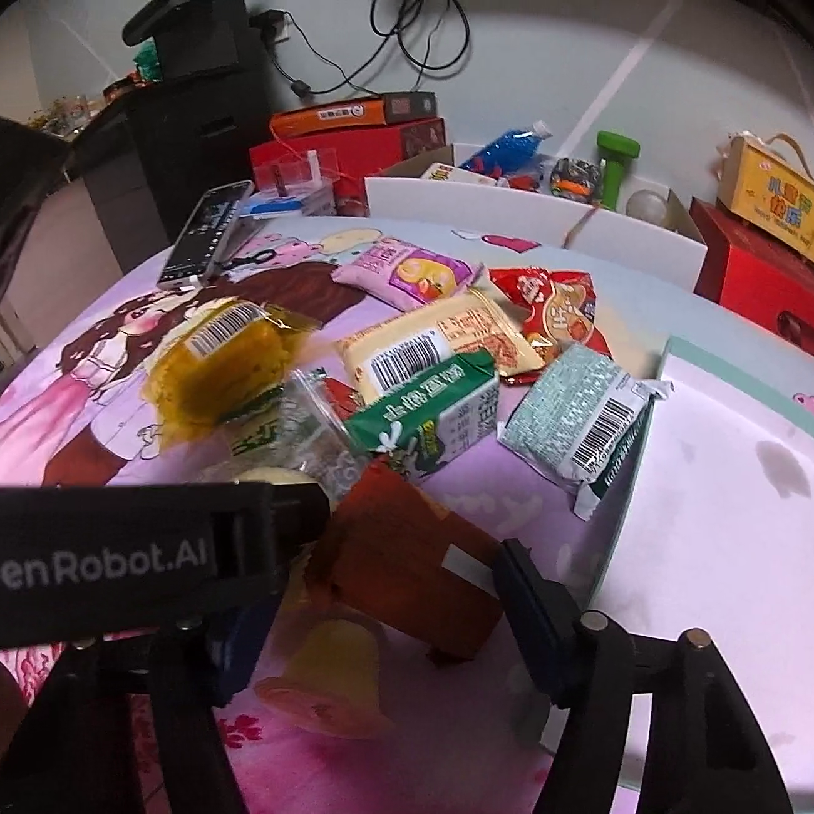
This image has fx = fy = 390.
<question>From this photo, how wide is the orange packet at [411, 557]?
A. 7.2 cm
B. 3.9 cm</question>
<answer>B</answer>
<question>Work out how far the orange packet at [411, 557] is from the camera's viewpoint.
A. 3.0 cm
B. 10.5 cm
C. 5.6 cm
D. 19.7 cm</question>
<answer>B</answer>
